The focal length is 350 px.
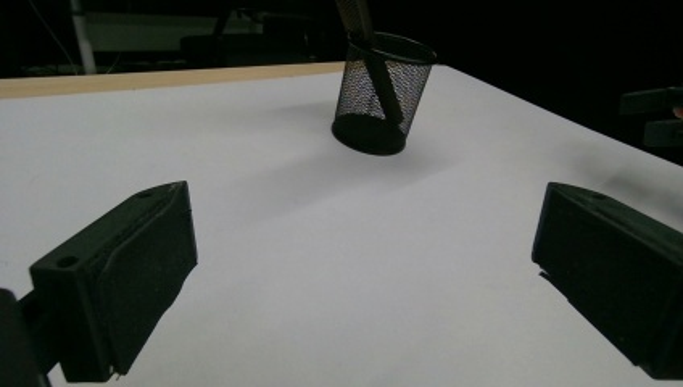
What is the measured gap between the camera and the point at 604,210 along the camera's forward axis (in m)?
0.078

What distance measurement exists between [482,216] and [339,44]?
1393 millimetres

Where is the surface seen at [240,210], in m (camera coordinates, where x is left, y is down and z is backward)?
(0.072, 0.012, -0.251)

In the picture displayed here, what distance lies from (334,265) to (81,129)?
0.792ft

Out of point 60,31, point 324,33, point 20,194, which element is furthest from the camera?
point 60,31

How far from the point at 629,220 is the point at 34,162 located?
328 mm

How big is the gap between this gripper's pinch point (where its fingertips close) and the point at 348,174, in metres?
0.209

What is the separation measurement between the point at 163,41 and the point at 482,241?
1.640 m

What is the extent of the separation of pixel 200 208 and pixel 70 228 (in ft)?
0.244

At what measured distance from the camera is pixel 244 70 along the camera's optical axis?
20.91 inches

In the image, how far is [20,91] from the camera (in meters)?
0.334

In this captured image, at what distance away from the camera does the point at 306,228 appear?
0.251m

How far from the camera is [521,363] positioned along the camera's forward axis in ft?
0.652

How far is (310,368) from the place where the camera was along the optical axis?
0.561ft

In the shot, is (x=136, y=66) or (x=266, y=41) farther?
(x=136, y=66)

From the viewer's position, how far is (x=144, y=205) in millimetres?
77

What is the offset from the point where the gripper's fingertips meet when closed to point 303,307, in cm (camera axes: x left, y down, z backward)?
(3.1, 6.3, -8.7)

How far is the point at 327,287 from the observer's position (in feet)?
0.699

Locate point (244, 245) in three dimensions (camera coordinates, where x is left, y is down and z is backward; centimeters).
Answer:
(6.3, 3.4, -22.5)

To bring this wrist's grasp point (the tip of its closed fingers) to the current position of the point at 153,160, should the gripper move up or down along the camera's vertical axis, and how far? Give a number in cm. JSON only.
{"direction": "up", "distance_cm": 2.8}

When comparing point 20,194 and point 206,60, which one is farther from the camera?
point 206,60

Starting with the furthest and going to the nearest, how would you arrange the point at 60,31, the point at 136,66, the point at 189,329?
1. the point at 136,66
2. the point at 60,31
3. the point at 189,329

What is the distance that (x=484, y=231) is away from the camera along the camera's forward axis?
29.3 centimetres

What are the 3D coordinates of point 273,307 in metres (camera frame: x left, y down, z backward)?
(0.038, 0.063, -0.194)

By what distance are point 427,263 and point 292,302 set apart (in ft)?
0.335

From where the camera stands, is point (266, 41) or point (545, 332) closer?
point (545, 332)

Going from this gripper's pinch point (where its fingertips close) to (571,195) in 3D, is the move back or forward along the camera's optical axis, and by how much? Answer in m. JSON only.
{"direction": "back", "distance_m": 0.027}
